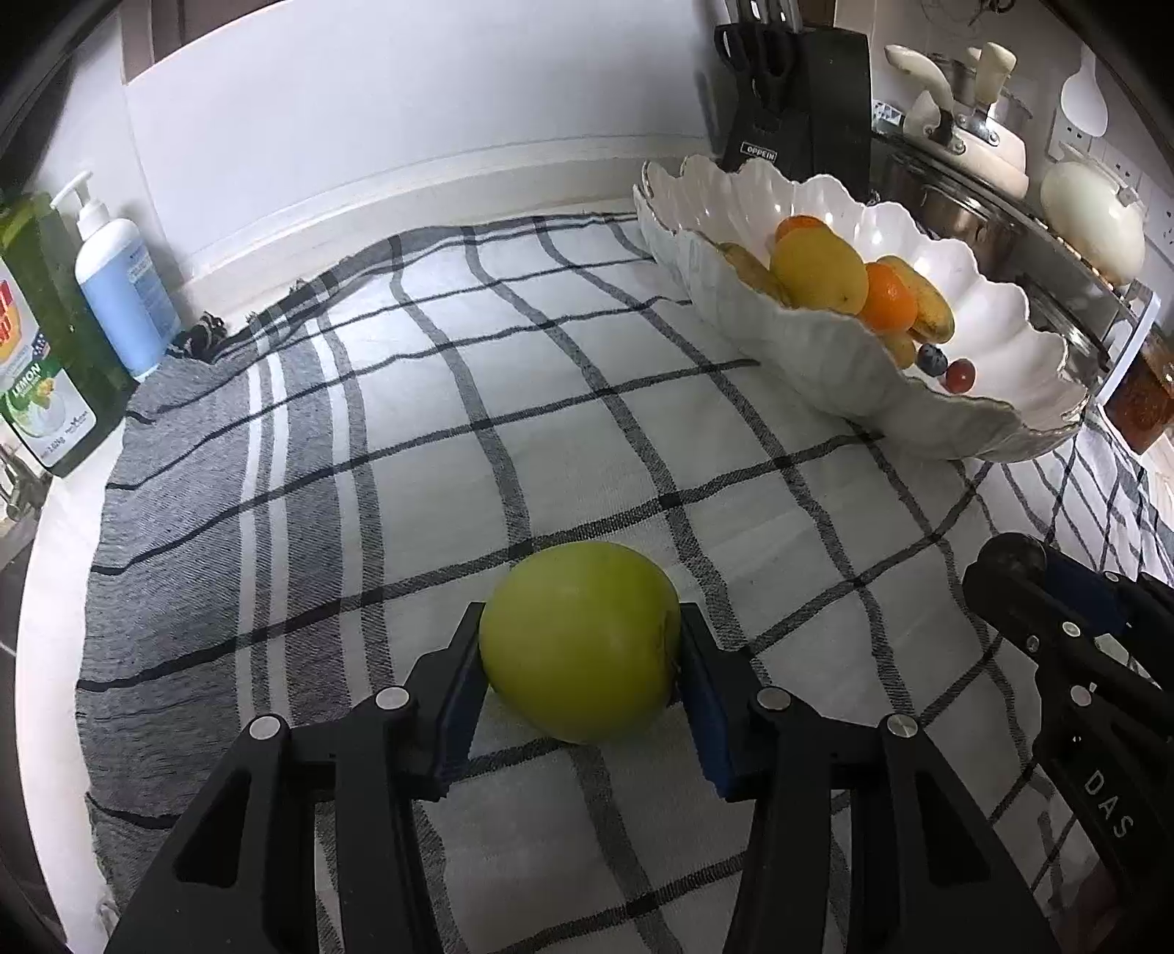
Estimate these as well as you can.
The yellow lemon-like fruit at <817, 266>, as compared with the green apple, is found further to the right in the image.
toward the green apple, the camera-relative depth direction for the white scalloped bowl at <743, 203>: closer
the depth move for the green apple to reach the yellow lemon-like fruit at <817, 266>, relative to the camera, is farther
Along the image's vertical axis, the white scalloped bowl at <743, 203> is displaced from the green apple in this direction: up.
